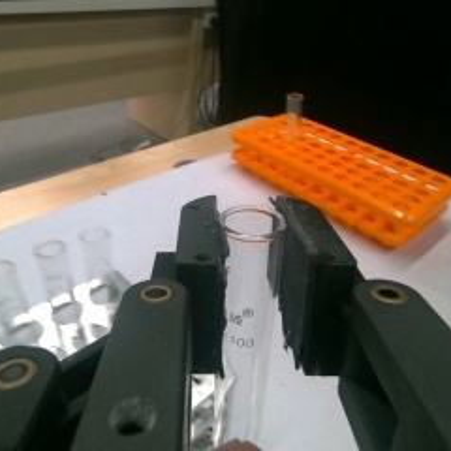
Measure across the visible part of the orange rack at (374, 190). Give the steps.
Real span ≈ 24.3 cm
Edge pixels: (233, 134), (434, 218)
Apparent span = √((434 - 233)² + (218 - 134)²) = 218 px
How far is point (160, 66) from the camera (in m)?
1.765
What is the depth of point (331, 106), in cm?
132.7
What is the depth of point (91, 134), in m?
2.190
